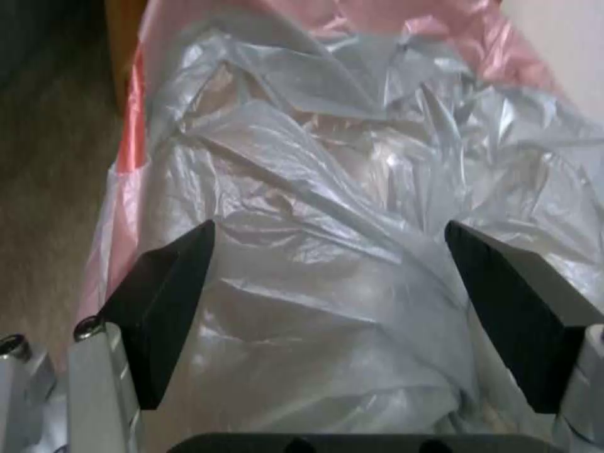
1. For this image, is the camera closer to the surface at column 82, row 146 or not, when compared with the surface at column 31, row 285? Return a boolean.
false
2. Let me know the depth of the surface at column 99, row 178. Roughly is fine.
about 399 mm
3. What distance is the surface at column 51, row 203 from the camera at? Roughly is fine.
about 368 mm
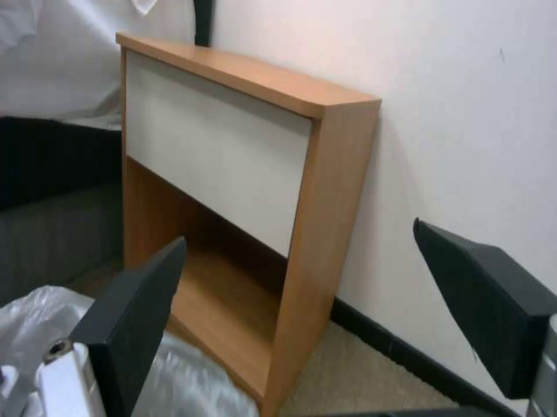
4. For this image, is the camera closer to the surface at column 109, row 248 or not, when compared with the surface at column 294, row 356? Return a boolean.
false
5. Let me know the depth of the surface at column 514, row 198. Roughly is fine.
about 536 mm
6. What distance is the surface at column 243, row 127 from the camera at? Roughly is fine.
about 389 mm
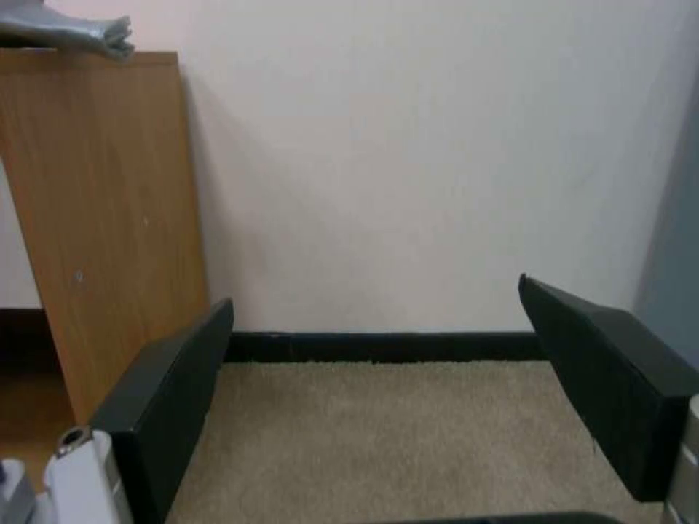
7. For this image, is the camera closer to the surface at column 257, row 381 or not, when compared with the surface at column 334, row 27? Return a boolean.
false
8. Let me know the depth of the surface at column 458, row 407. Roughly is fine.
about 701 mm
9. What distance is the surface at column 376, row 49 from the camera at? Roughly is fine.
about 585 mm
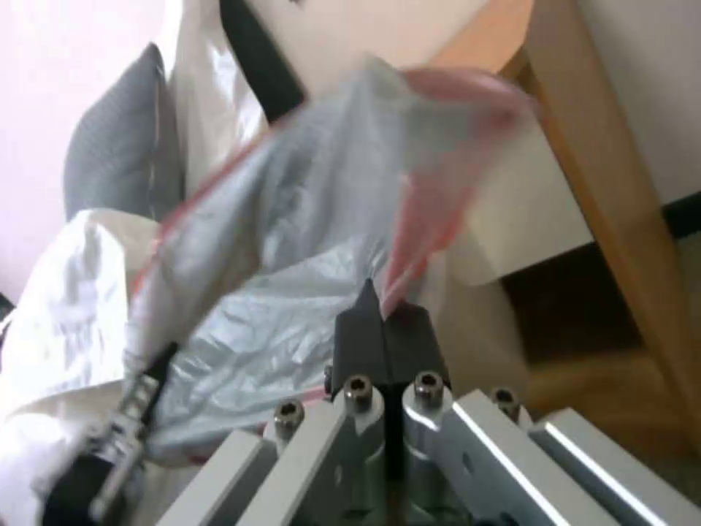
10. For this image, is the camera closer to the surface at column 556, row 197 or not, when compared with the surface at column 69, row 24? Return a boolean.
true
11. Let me know the depth of the surface at column 26, row 450. Roughly is fine.
about 355 mm
12. What distance is the surface at column 577, row 329 from the camera at? Roughly is fine.
about 569 mm
